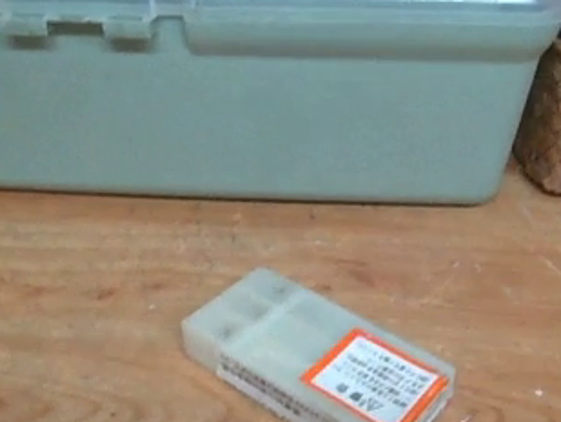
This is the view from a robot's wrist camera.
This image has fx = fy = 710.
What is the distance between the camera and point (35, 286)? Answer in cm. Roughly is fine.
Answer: around 33 cm
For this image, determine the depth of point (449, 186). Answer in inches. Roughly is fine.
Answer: around 14 in
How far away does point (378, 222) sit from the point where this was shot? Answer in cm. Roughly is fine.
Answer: around 36 cm
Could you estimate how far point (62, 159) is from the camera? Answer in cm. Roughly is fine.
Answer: around 37 cm
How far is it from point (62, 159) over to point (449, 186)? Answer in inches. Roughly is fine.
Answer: around 8 in
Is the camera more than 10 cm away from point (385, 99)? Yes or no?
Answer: yes
